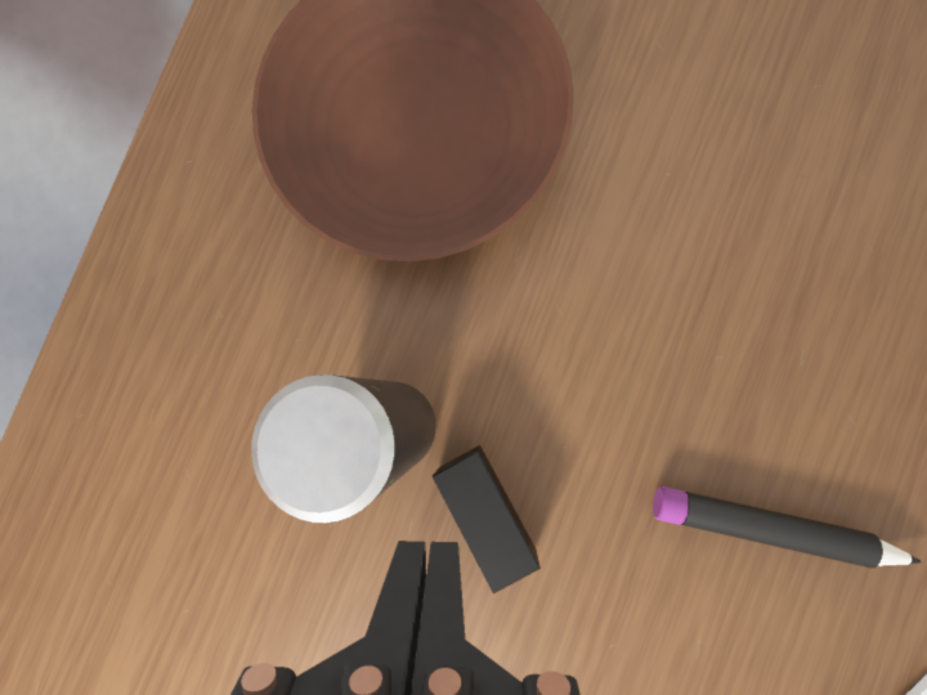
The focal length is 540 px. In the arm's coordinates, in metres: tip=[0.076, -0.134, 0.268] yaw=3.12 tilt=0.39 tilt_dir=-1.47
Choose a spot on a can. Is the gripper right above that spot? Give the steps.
Can: at (339, 443)
Spot straight below the gripper: (472, 463)
Gap right in the image ≈ -0.042 m
Gap up in the image ≈ 0.019 m
Image right, in the arm's axes = (cos(yaw), sin(yaw)) = (cos(3.12), sin(3.12)) = (-1.000, 0.022)
Image up, in the arm's axes = (-sin(yaw), cos(yaw)) = (-0.022, -1.000)
Move = gap right × image right + gap up × image up = -0.042 × (-1.000, 0.022) + 0.019 × (-0.022, -1.000) = (0.042, -0.020) m
Target = tip + move = (0.076, -0.134) + (0.042, -0.020) = (0.118, -0.154) m
Distance to move = √(0.042² + (-0.020)²) = 0.047 m
Lined up (within 0.02 m)? 0.047 ≥ 0.02, so no
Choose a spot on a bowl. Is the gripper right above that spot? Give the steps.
Bowl: at (412, 120)
Spot straight below the gripper: (472, 463)
Gap right in the image ≈ -0.043 m
Gap up in the image ≈ 0.206 m
Image right, in the arm's axes = (cos(yaw), sin(yaw)) = (cos(3.12), sin(3.12)) = (-1.000, 0.022)
Image up, in the arm's axes = (-sin(yaw), cos(yaw)) = (-0.022, -1.000)
Move = gap right × image right + gap up × image up = -0.043 × (-1.000, 0.022) + 0.206 × (-0.022, -1.000) = (0.038, -0.207) m
Target = tip + move = (0.076, -0.134) + (0.038, -0.207) = (0.114, -0.341) m
Distance to move = √(0.038² + (-0.207)²) = 0.210 m
Lined up (within 0.02 m)? 0.210 ≥ 0.02, so no
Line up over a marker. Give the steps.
Marker: at (777, 529)
Spot straight below the gripper: (472, 463)
Gap right in the image ≈ 0.163 m
Gap up in the image ≈ -0.032 m
Image right, in the arm's axes = (cos(yaw), sin(yaw)) = (cos(3.12), sin(3.12)) = (-1.000, 0.022)
Image up, in the arm's axes = (-sin(yaw), cos(yaw)) = (-0.022, -1.000)
Move = gap right × image right + gap up × image up = 0.163 × (-1.000, 0.022) + (-0.032) × (-0.022, -1.000) = (-0.162, 0.036) m
Target = tip + move = (0.076, -0.134) + (-0.162, 0.036) = (-0.086, -0.098) m
Distance to move = √((-0.162)² + 0.036²) = 0.166 m
Lined up already (within 0.02 m)? 0.166 ≥ 0.02, so no
